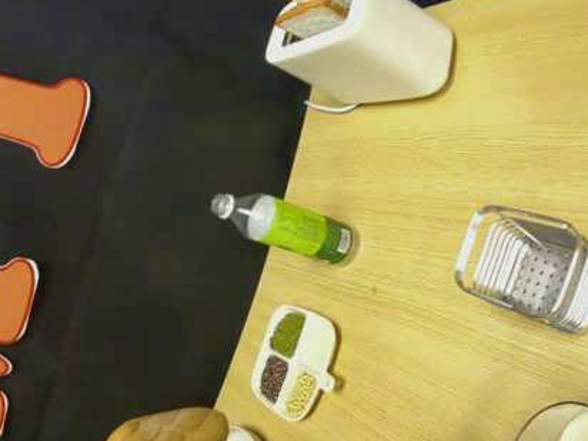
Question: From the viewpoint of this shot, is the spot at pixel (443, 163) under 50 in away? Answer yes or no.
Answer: Yes.

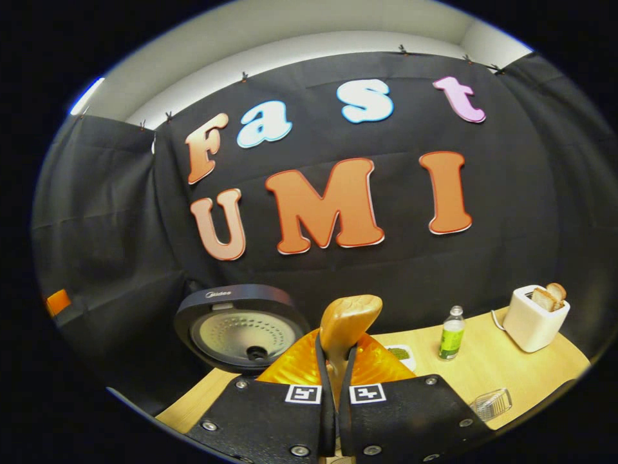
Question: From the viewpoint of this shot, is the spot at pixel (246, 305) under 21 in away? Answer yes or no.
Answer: Yes.

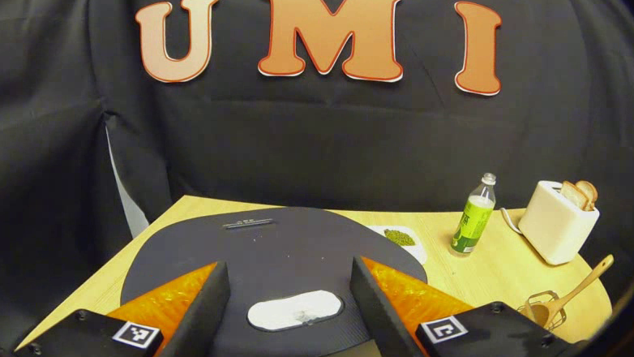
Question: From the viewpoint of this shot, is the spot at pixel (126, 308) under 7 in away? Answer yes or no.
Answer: Yes.

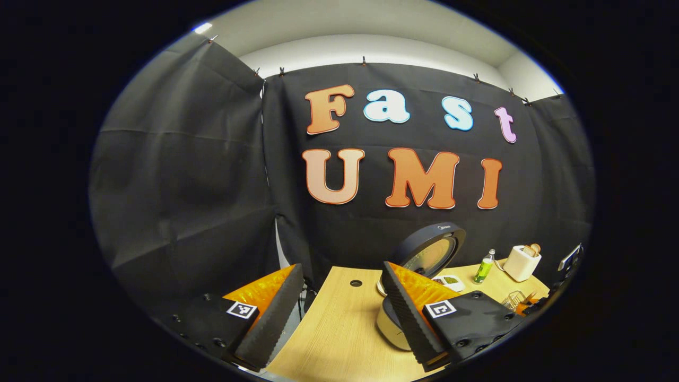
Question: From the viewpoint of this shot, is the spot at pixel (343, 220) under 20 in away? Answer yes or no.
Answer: No.

